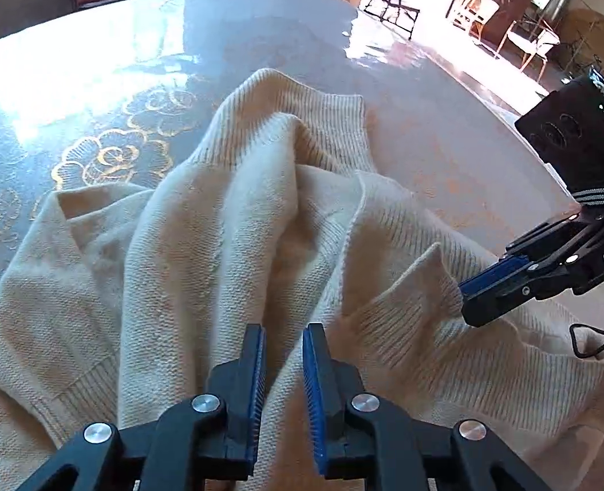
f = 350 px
the point at (4, 117) range from camera: 280 mm
the point at (146, 263) range from camera: 170 mm
the point at (378, 32) range from camera: 571 mm
the point at (178, 411) range from camera: 67 mm
the point at (186, 35) range from camera: 427 mm
the point at (467, 139) range from camera: 421 mm
the point at (146, 263) distance from the point at (178, 411): 119 mm
estimated depth of the point at (172, 48): 398 mm
